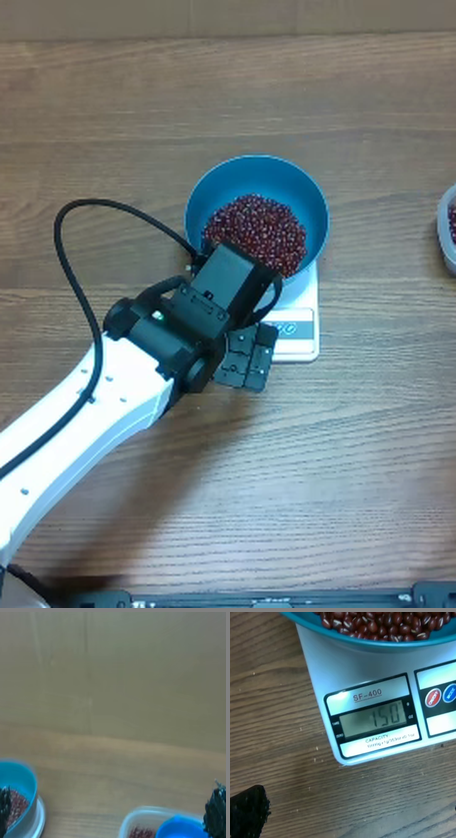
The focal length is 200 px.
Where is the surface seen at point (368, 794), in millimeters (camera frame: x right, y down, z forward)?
(24, 64, 186)

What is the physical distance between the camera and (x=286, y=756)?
7.64 inches

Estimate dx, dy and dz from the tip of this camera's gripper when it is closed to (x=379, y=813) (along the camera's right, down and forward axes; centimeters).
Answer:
(2.3, 4.8, 9.1)

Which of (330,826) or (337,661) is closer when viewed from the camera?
(337,661)

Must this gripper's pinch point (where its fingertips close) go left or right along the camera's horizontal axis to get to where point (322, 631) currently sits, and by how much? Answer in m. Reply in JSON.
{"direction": "left", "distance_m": 0.018}

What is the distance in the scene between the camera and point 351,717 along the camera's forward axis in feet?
0.541

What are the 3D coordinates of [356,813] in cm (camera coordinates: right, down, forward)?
(1.3, 8.2, 18.8)

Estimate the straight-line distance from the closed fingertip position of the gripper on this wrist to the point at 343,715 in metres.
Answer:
0.083

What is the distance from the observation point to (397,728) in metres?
0.162

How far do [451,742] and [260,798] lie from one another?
0.155 meters

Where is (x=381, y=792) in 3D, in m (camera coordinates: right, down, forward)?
(0.036, 0.062, 0.184)

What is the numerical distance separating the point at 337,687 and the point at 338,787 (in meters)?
0.091

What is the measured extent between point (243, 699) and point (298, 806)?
0.363 ft

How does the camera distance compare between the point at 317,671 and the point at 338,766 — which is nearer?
the point at 317,671

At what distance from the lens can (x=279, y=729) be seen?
0.193 metres

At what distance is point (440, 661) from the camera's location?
150mm

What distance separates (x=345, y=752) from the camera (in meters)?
0.170

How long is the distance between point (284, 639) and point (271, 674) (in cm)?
3.3

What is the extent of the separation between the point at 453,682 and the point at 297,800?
17.1 cm

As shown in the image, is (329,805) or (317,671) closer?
(317,671)

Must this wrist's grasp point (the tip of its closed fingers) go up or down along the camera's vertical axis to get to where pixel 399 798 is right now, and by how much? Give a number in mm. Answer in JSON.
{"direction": "down", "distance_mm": 33}

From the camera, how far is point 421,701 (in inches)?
6.15

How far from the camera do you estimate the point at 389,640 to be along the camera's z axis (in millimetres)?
125

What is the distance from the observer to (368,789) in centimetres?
18.5

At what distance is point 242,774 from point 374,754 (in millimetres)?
125
